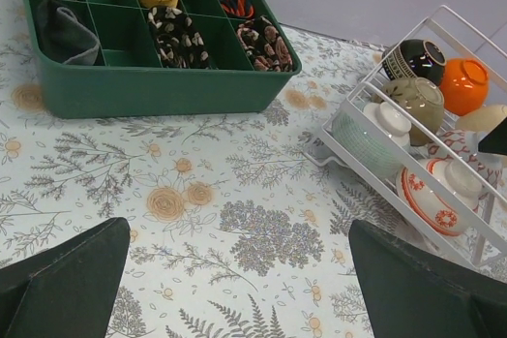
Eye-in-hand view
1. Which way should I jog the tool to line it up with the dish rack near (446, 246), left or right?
right
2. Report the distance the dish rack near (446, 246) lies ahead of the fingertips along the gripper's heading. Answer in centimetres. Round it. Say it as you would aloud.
fifteen centimetres
